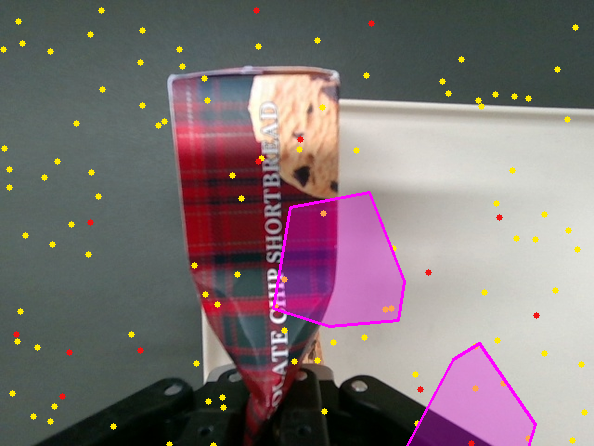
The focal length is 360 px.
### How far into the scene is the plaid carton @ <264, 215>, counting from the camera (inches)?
3.4

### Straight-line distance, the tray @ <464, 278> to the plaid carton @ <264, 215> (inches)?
7.6

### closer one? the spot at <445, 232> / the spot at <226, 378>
spot at <226, 378>

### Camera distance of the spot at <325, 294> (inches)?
3.5

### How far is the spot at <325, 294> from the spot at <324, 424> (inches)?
1.2

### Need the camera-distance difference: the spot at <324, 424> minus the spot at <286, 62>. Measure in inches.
-4.9

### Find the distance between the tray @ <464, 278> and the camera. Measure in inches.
9.3

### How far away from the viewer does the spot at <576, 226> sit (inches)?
9.1

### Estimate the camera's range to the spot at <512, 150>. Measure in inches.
8.8

